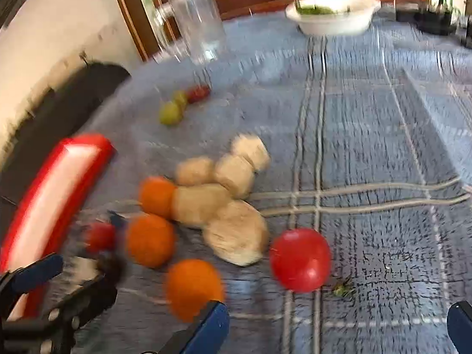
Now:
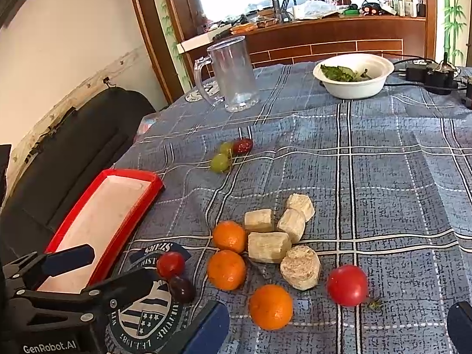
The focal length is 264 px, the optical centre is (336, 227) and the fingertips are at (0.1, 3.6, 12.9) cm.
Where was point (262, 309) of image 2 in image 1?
[178, 291]
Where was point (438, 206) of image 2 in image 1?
[437, 148]
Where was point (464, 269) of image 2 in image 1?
out of view
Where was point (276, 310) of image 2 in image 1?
[195, 293]
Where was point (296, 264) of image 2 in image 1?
[226, 228]
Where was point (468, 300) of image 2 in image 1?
out of view
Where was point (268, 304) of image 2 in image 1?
[185, 284]
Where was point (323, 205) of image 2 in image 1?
[279, 149]
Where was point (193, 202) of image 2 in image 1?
[135, 162]
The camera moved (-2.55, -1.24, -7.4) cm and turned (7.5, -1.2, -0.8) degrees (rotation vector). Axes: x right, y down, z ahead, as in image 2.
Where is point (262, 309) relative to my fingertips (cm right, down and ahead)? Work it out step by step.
Match in image 1: (178, 291)
Lens distortion: too large to triangulate
Depth ≈ 18.5 cm
Right of the camera ≈ -5.6 cm
Down from the camera ≈ 6.2 cm
From the fingertips = (right, down, depth) − fingertips = (-5.6, 6.2, 18.5) − (0.1, 3.6, 12.9) = (-5.7, 2.6, 5.6) cm
Between the fingers? no
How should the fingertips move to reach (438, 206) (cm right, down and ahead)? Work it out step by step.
Match in image 1: (437, 148)
Lens distortion: too large to triangulate
Depth ≈ 25.6 cm
Right of the camera ≈ 10.4 cm
Down from the camera ≈ -2.1 cm
From the fingertips = (right, down, depth) − fingertips = (10.4, -2.1, 25.6) − (0.1, 3.6, 12.9) = (10.3, -5.7, 12.7) cm
Between the fingers? no
